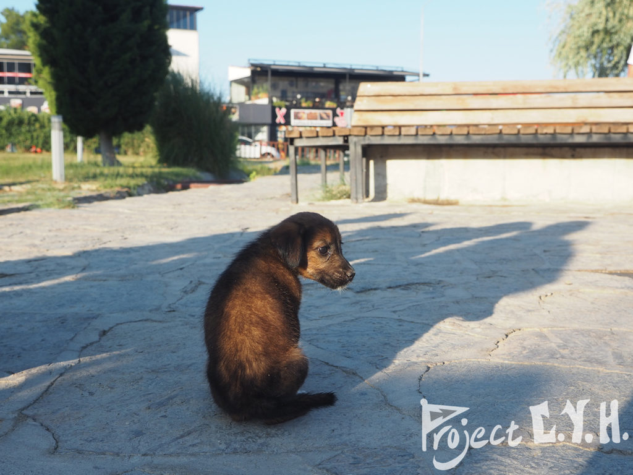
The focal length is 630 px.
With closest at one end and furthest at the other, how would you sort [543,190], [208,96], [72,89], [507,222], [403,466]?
[403,466], [507,222], [543,190], [72,89], [208,96]

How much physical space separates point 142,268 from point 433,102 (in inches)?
263

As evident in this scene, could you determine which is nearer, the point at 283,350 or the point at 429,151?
the point at 283,350

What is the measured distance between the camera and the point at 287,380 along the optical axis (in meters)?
2.52

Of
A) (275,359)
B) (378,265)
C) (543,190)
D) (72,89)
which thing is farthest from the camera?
(72,89)

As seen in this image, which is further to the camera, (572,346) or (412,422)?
(572,346)

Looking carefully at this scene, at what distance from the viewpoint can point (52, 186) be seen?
12195mm

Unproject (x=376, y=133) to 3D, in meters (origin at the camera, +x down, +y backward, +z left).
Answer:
(-1.59, -9.58, -0.92)

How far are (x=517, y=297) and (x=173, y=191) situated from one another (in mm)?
11314

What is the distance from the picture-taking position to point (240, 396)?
96.9 inches

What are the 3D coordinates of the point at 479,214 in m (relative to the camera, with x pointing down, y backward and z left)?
(-0.32, -8.83, -2.30)

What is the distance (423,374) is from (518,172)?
25.2ft

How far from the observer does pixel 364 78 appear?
5869 centimetres

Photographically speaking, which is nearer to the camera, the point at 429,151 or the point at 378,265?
the point at 378,265

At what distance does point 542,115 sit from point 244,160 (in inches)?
805

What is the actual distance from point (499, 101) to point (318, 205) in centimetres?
345

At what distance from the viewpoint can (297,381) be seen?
2.54 meters

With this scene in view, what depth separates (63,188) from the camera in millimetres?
11984

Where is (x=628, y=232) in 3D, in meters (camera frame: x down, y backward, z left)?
(-0.05, -6.93, -3.46)

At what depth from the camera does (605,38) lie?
22.5 meters

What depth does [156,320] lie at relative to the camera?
4.04m

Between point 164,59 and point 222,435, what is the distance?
17160mm

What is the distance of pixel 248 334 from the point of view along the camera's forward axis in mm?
2520
